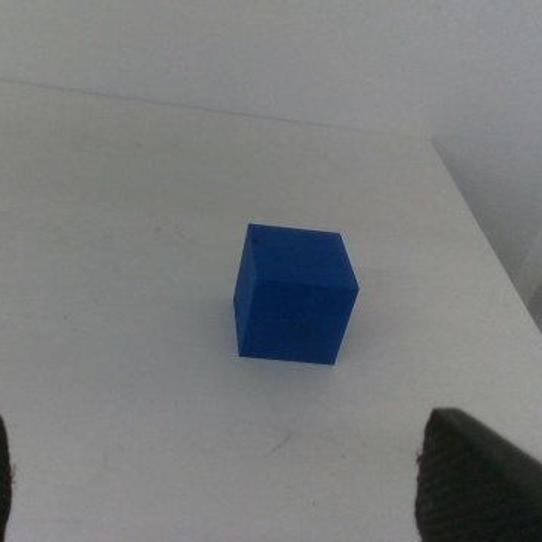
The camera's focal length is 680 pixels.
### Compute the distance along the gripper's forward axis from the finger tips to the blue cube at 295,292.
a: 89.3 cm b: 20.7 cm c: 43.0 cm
b

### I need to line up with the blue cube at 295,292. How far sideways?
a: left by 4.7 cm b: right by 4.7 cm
b

